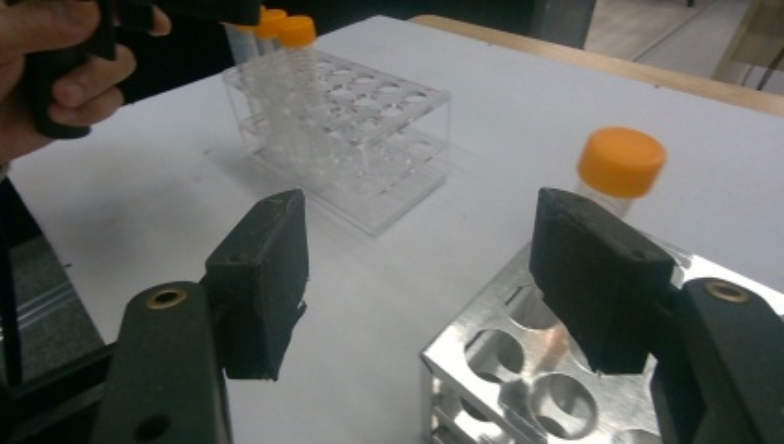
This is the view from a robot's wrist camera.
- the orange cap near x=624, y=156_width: 2.0 centimeters.
